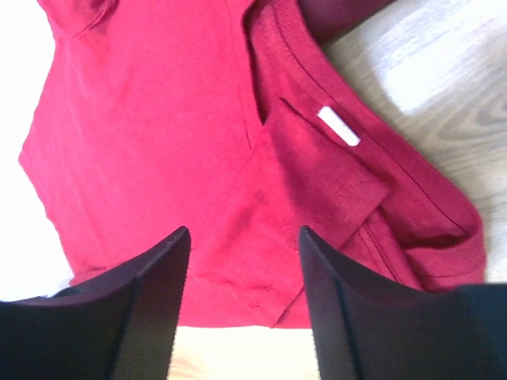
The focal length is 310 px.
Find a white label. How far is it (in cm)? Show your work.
Pixel: (338, 127)
Endpoints: (321, 109), (357, 144)
Size in pixels = sqrt((357 - 321)**2 + (144 - 109)**2) = 50 px
Actual size ~ 2.8 cm
Distance = focal length * actual size / size in pixels = 310 * 2.8 / 50 = 17.4 cm
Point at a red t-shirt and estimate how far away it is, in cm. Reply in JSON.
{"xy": [151, 135], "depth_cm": 30.7}
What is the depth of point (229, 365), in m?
0.370
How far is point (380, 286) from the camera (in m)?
0.077
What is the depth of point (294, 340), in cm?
28.2
